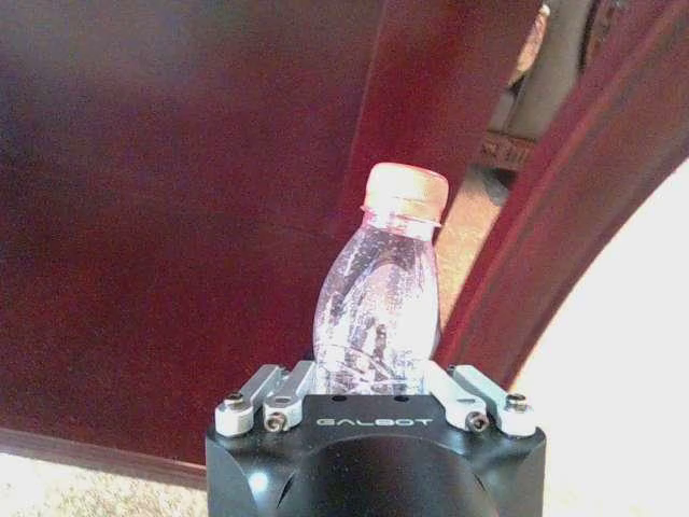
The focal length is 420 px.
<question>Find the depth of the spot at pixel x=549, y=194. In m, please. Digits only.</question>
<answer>0.280</answer>
